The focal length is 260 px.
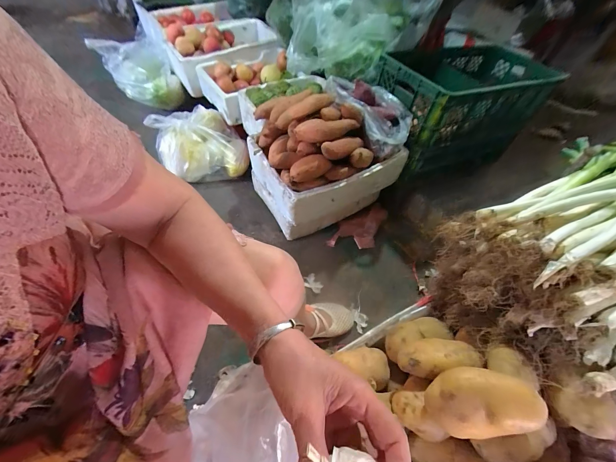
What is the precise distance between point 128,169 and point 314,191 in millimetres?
539

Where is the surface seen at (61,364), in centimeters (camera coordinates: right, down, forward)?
(-27.4, 14.9, 29.0)

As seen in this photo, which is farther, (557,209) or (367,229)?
(367,229)

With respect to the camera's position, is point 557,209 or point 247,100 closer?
point 557,209

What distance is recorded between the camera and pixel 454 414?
313 millimetres

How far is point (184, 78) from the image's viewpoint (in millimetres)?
1229

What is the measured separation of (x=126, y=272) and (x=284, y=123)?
543mm

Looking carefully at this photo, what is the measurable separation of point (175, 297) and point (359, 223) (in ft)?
2.600

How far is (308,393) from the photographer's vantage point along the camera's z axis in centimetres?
20.2

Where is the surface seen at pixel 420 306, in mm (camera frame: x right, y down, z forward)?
(229, 154, 526)

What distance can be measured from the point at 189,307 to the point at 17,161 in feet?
0.732

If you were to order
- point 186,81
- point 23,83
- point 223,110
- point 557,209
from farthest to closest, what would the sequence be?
point 186,81 → point 223,110 → point 557,209 → point 23,83

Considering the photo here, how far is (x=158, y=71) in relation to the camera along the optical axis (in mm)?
1227

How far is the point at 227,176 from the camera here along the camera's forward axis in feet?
3.455

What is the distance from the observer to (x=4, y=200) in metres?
0.166

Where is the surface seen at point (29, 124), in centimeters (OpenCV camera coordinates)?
(-18.3, -7.0, 17.1)

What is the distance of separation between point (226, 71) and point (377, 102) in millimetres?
740

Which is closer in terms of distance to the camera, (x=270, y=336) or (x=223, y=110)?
(x=270, y=336)

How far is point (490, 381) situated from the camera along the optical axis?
313 millimetres

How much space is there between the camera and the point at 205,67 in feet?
3.821

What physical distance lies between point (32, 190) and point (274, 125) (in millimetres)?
634

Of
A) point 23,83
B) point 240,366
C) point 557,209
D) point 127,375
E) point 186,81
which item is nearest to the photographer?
point 23,83

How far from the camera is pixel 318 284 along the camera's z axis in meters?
0.845
